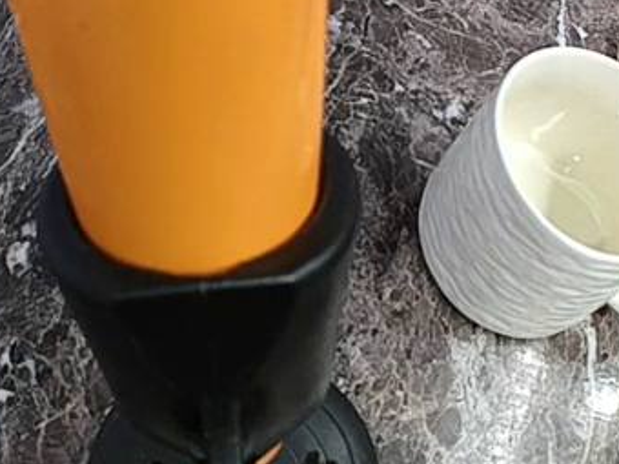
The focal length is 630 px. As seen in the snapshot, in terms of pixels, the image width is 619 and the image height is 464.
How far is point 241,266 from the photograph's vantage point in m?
0.069

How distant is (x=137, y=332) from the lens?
0.234ft

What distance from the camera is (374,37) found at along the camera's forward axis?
1.074ft

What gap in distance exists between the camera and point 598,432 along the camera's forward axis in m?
0.256

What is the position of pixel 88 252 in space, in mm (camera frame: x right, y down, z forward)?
(-26, 3, 70)

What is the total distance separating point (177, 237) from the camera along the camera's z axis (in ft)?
0.211

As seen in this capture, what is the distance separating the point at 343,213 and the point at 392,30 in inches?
11.02

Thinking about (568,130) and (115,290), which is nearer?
(115,290)

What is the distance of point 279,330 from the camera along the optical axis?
0.074 metres

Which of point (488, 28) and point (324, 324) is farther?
point (488, 28)

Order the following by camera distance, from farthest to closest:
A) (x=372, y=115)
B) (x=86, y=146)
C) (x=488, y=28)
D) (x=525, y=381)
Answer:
(x=488, y=28), (x=372, y=115), (x=525, y=381), (x=86, y=146)

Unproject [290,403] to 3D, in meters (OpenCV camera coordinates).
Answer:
(-0.002, 0.025, 0.088)

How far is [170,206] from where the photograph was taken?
6.1cm

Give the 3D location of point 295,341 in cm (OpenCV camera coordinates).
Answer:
(-0.2, 1.4, 7.7)

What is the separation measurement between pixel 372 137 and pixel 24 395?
199 mm

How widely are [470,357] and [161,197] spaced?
22.9 cm

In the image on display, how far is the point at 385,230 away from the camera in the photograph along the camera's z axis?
0.284 metres

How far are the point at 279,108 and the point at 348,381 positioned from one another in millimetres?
212

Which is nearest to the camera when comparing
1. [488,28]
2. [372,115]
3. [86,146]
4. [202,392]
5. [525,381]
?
[86,146]

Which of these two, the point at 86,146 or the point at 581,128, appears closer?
the point at 86,146

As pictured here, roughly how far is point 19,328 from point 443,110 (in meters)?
0.229

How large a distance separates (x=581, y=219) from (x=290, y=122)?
0.267 m

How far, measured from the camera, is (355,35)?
0.327 metres
